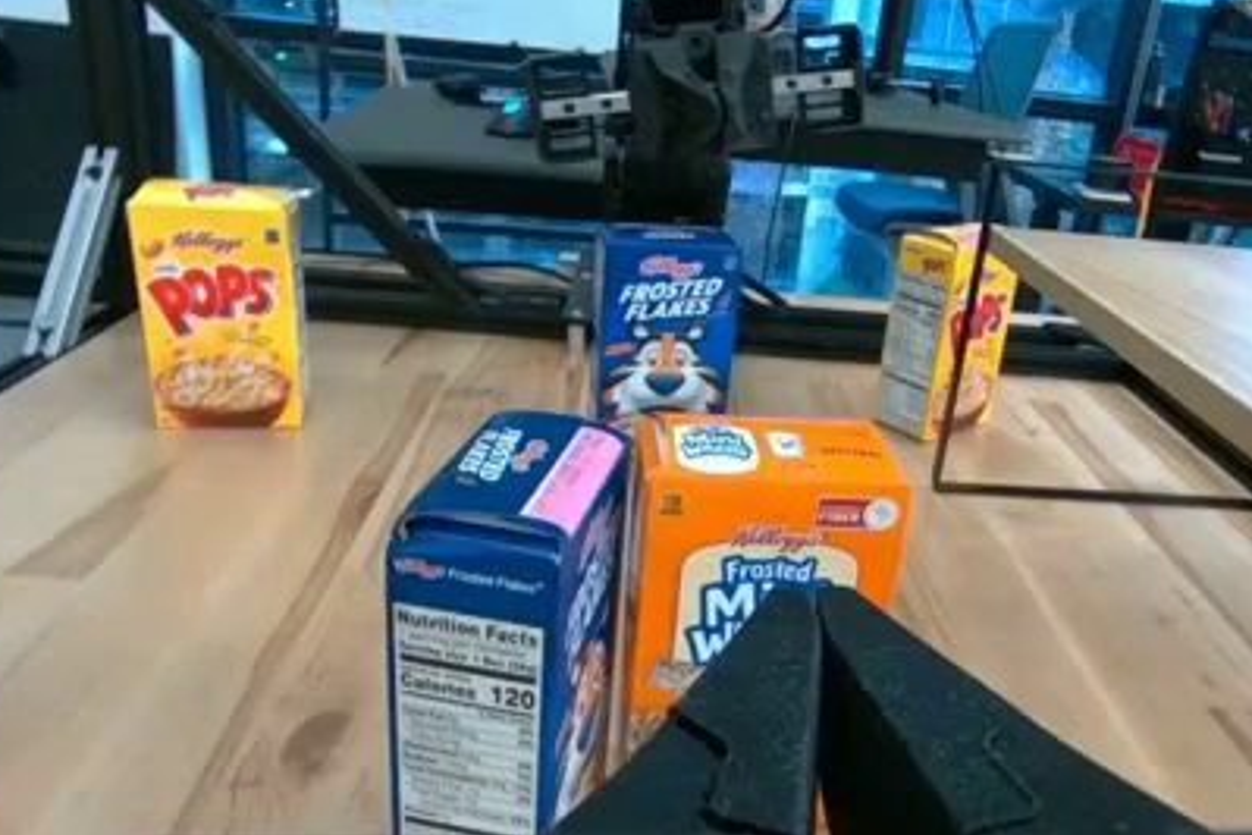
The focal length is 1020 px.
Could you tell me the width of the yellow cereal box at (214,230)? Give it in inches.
3.0 inches
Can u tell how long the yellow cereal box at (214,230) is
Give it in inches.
4.9 inches
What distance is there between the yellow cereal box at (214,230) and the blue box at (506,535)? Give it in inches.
14.3 inches
